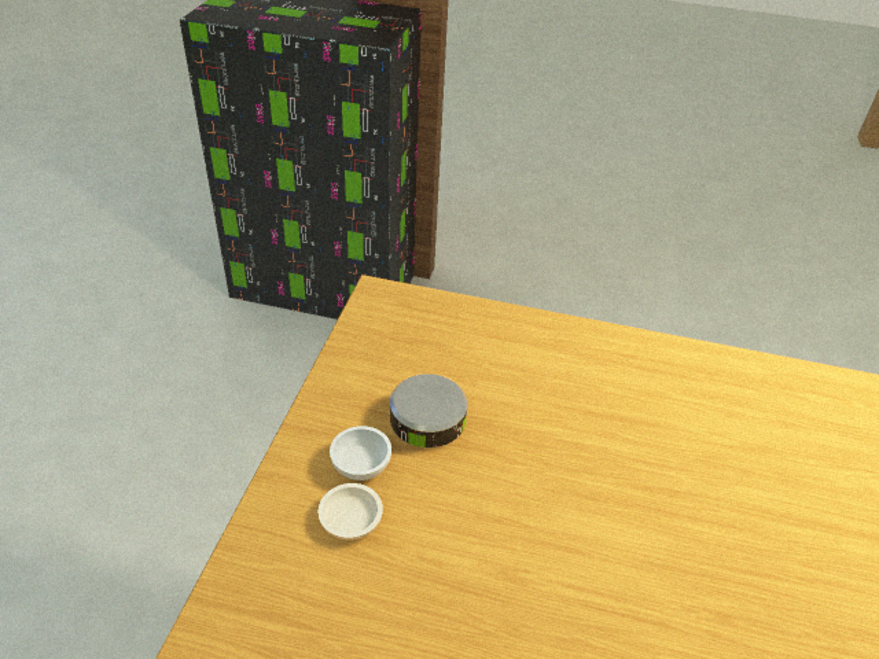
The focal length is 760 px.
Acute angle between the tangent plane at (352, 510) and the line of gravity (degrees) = 90 deg
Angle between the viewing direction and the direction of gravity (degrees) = 48 deg
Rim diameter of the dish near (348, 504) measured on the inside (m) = 0.053m
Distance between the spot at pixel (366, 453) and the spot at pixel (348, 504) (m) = 0.065m
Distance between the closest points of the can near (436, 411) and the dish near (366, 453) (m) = 0.019m
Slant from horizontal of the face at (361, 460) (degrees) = 0 deg
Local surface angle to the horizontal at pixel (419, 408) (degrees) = 0 deg
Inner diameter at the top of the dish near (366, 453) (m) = 0.056m
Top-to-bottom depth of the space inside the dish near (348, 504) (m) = 0.010m
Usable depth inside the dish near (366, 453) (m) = 0.019m
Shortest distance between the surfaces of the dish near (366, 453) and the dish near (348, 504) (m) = 0.005m
